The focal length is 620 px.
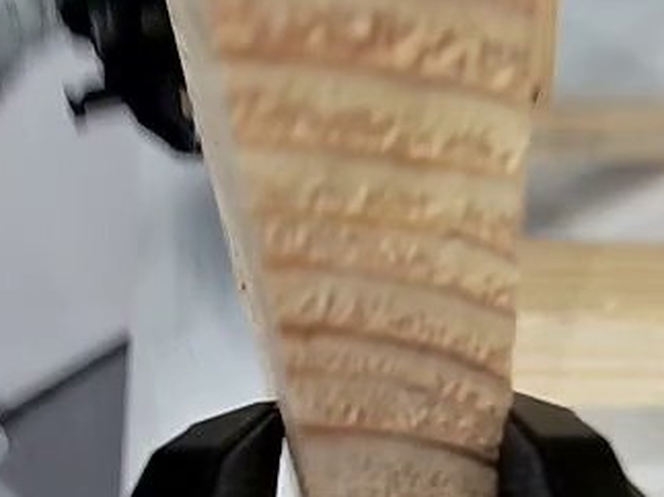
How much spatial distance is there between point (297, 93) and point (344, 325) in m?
0.027

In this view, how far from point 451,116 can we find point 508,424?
0.041m

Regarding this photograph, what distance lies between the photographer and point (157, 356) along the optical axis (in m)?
0.441

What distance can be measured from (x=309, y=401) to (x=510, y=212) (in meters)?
0.036

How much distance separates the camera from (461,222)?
7.6cm

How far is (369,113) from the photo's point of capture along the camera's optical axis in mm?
74

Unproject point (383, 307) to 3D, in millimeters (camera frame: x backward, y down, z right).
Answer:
(-79, 7, 6)

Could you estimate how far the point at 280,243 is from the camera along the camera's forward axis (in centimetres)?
7.7

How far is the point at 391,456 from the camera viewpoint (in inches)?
3.36

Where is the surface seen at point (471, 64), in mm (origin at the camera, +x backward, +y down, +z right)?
(-72, -20, 15)

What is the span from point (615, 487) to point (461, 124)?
45 millimetres

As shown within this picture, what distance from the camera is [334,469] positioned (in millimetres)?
87

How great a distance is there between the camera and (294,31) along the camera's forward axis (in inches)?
2.83

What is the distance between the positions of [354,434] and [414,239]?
29 mm

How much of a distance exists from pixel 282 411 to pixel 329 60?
0.148ft

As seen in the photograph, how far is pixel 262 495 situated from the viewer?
0.081 metres

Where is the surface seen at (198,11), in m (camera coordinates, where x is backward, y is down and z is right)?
(-0.072, -0.023, -0.013)

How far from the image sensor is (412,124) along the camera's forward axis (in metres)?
0.074
